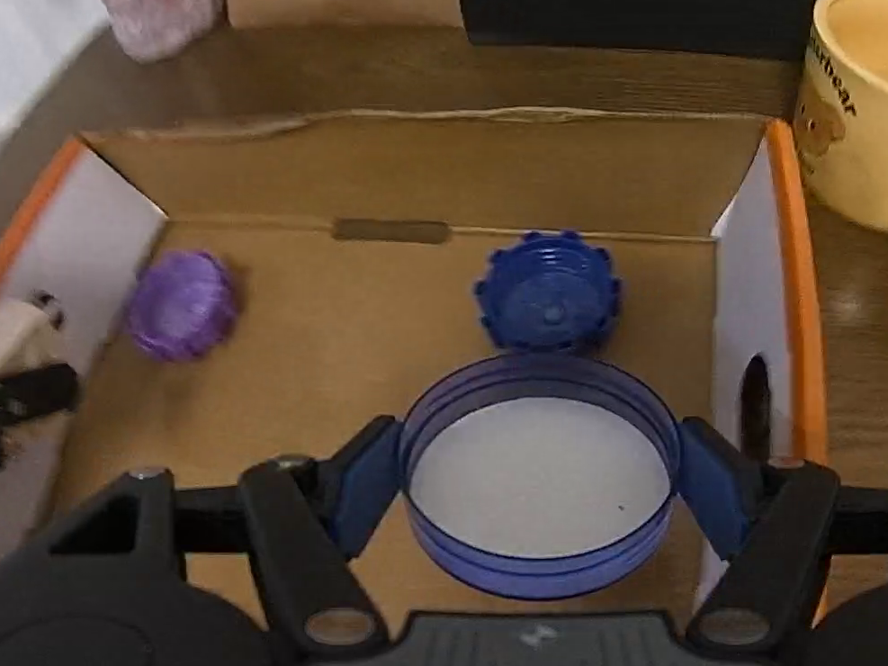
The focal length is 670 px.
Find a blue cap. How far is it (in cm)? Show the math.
Position in the image: (551, 291)
Opposite edges: (474, 291), (620, 291)
Size in the image = 620 − 474 = 146 px
Actual size ≈ 5.5 cm
Depth = focal length × actual size ÷ size in the image = 670 × 5.5 ÷ 146 = 25.2 cm
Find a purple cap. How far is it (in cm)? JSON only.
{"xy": [181, 307], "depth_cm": 26.8}
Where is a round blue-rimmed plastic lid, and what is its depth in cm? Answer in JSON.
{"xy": [561, 510], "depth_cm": 12.2}
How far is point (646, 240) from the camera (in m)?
0.28
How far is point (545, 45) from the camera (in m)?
0.38
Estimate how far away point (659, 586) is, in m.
0.20
